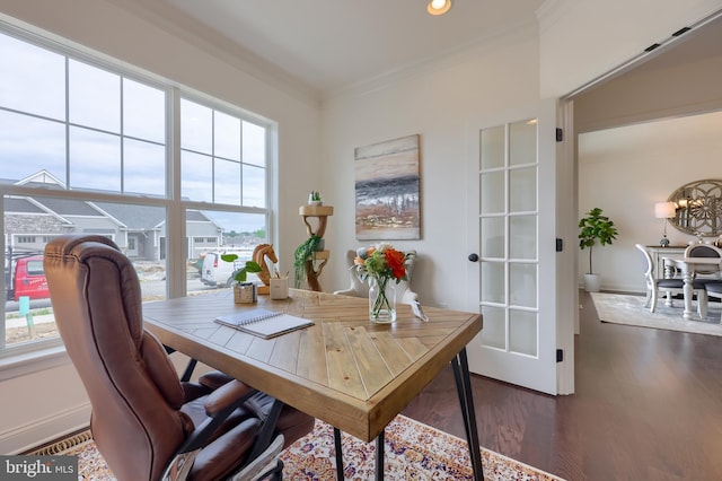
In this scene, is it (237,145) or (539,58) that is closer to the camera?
(539,58)

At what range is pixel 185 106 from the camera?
2.45 m

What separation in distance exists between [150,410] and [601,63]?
272 centimetres

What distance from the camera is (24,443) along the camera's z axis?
5.28ft

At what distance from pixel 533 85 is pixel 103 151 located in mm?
3127

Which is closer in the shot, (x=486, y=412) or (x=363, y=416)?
(x=363, y=416)

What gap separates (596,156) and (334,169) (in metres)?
5.80

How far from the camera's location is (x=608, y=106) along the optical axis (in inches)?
117

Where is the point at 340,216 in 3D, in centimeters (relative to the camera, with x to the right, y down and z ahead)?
(-24, -28, 341)

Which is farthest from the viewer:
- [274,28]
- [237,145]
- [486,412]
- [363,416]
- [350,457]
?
[237,145]

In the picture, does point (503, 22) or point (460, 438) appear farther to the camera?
point (503, 22)

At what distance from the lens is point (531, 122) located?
225 cm

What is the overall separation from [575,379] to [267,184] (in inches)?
129

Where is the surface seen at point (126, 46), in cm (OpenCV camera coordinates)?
(-156, -129, 198)

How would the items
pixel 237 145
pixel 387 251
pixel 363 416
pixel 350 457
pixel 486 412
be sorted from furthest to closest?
pixel 237 145, pixel 486 412, pixel 350 457, pixel 387 251, pixel 363 416

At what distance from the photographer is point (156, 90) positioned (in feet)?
7.47

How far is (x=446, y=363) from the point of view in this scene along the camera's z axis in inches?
38.1

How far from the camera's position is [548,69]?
216 centimetres

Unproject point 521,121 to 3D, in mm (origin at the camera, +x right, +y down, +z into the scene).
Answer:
(1223, -905, 2260)

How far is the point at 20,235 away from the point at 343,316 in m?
1.96

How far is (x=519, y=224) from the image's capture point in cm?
233

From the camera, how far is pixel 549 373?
2.16 metres

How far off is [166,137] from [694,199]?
25.9 ft
